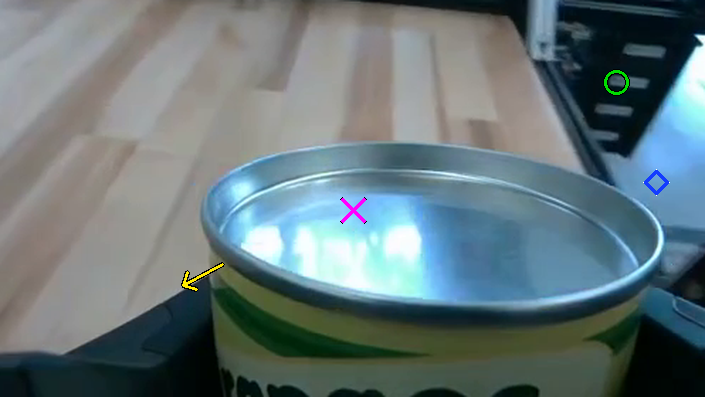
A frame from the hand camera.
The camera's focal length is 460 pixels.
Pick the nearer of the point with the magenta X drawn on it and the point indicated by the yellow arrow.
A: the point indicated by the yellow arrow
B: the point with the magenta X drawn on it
B
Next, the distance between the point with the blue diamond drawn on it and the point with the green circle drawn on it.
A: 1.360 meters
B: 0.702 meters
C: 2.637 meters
A
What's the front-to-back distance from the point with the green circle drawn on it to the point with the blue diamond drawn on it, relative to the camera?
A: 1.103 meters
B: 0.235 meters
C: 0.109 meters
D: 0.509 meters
A
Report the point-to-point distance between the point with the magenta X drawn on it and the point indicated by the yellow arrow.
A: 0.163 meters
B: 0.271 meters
A
